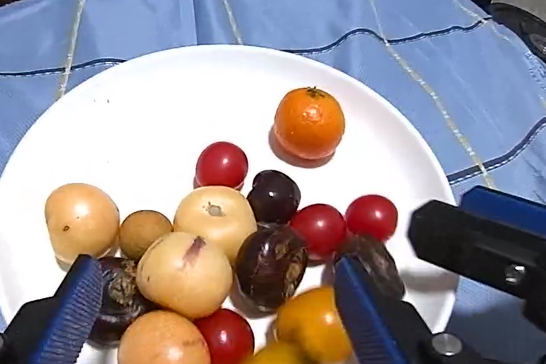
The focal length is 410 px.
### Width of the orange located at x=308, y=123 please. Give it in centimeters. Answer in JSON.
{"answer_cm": 4}

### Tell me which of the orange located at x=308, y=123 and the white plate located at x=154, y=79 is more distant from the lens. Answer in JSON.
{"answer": "white plate"}

